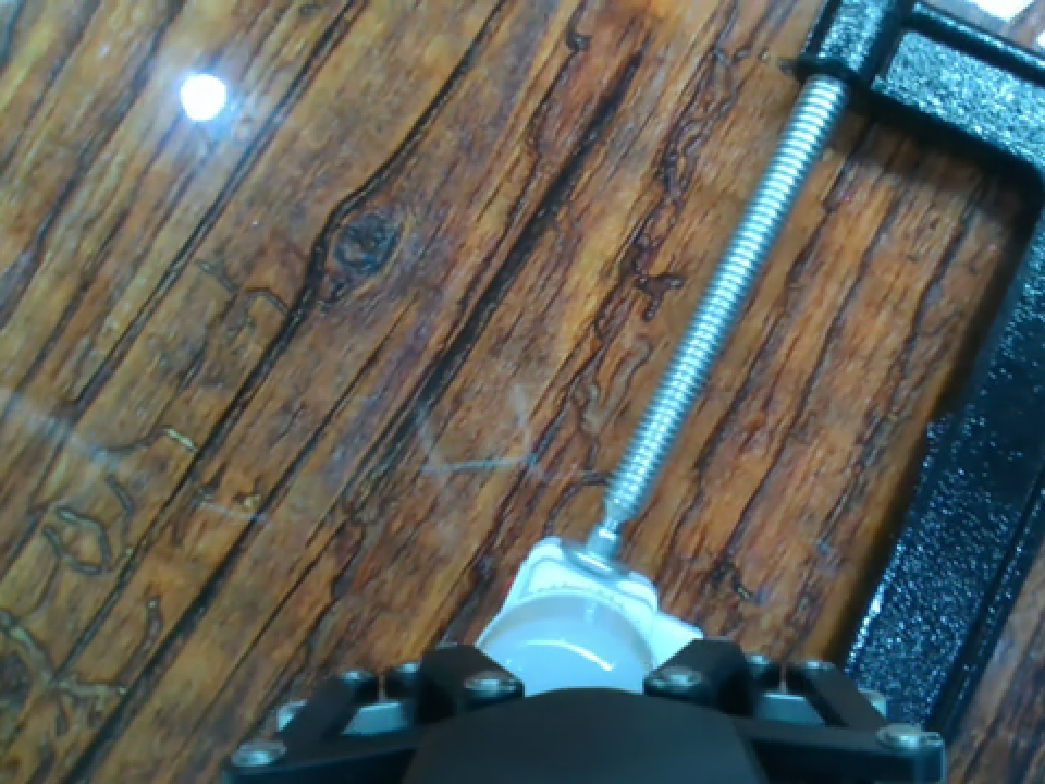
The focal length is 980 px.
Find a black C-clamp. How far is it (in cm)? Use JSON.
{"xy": [937, 75], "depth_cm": 32.2}
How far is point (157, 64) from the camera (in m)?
0.345
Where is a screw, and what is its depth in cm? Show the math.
Position in the image: (821, 101)
Edge pixels: (600, 556), (832, 78)
Apparent size = √((832 - 600)² + (556 - 78)²) = 531 px
Physical size ≈ 17.1 cm
Depth = focal length × physical size / apparent size = 980 × 17.1 / 531 = 31.6 cm
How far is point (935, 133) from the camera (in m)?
0.330
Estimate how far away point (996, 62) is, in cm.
32.3
